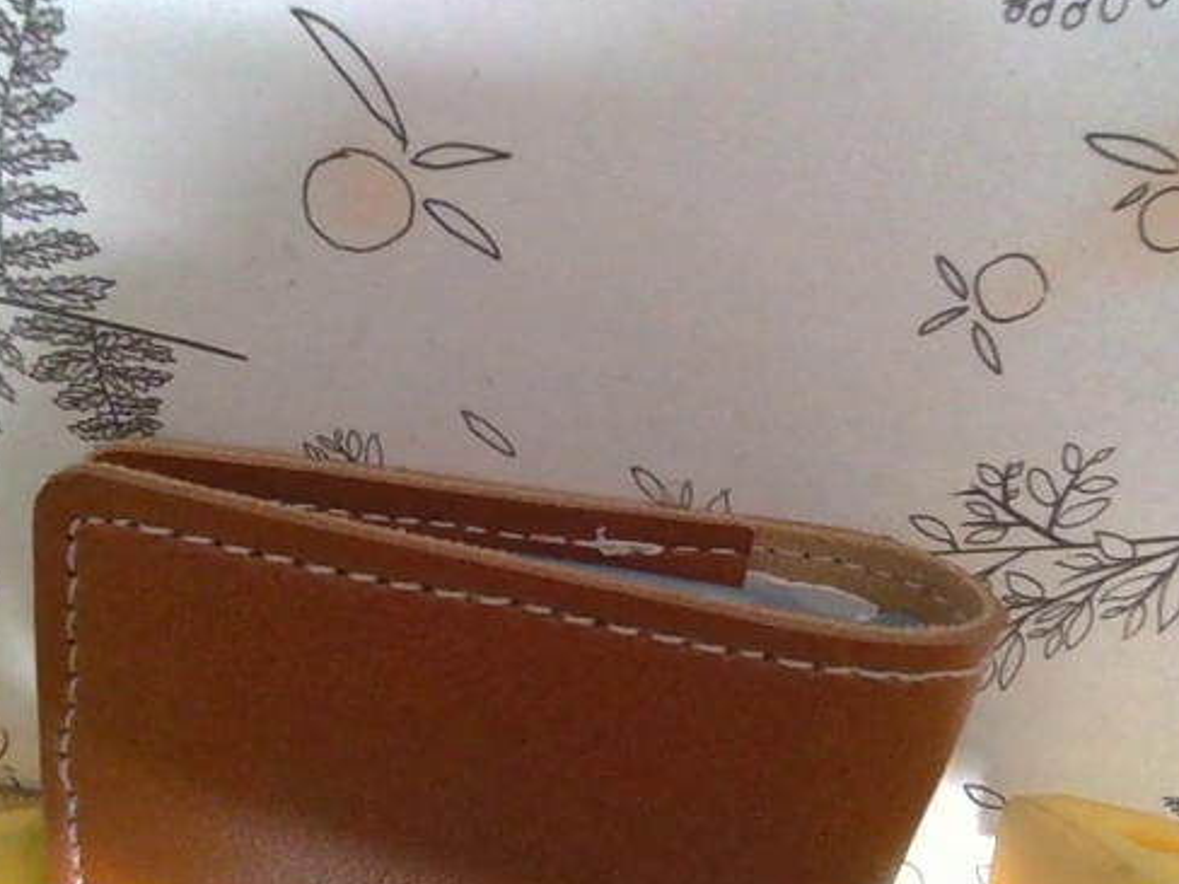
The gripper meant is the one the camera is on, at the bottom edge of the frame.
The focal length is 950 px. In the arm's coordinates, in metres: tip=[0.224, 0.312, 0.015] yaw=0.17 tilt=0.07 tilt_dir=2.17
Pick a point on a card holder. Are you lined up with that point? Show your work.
Card holder: at (498, 757)
Where the gripper would land: (540, 846)
Error right in the picture: about -0.002 m
Error up in the picture: about 0.023 m
Picture right, in the arm's axes = (cos(yaw), sin(yaw)) = (cos(0.17), sin(0.17)) = (0.986, 0.169)
Picture up, in the arm's axes = (-sin(yaw), cos(yaw)) = (-0.169, 0.986)
Move = error right * picture right + error up * picture up = -0.002 * (0.986, 0.169) + 0.023 * (-0.169, 0.986) = (-0.006, 0.022) m
Target = tip + move = (0.224, 0.312) + (-0.006, 0.022) = (0.218, 0.334) m
Length of the move = sqrt((-0.006)^2 + 0.022^2) = 0.023 m
Lined up (within 0.02 m)? 0.023 >= 0.02, so no
